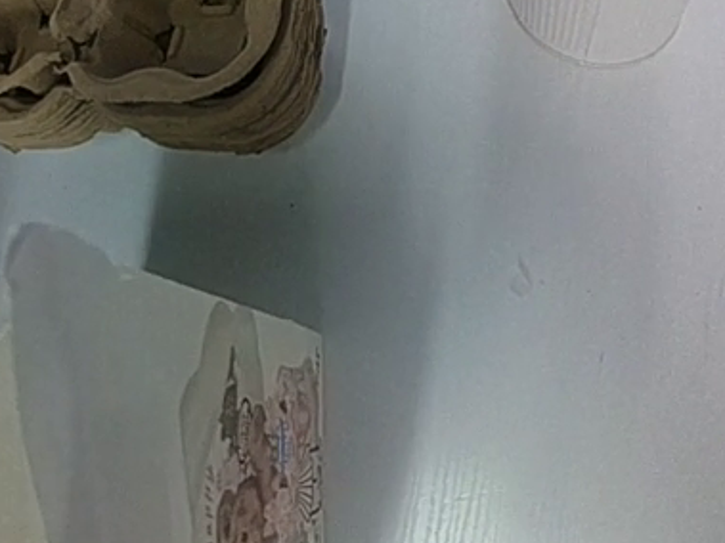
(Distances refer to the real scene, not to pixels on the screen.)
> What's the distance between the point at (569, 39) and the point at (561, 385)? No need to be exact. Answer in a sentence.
The distance of the point at (569, 39) from the point at (561, 385) is about 7 inches.
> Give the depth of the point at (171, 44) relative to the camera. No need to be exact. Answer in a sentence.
The camera sees the point at (171, 44) at a depth of 12 inches.
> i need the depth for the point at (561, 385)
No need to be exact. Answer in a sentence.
In camera coordinates, the point at (561, 385) has a depth of 12 inches.
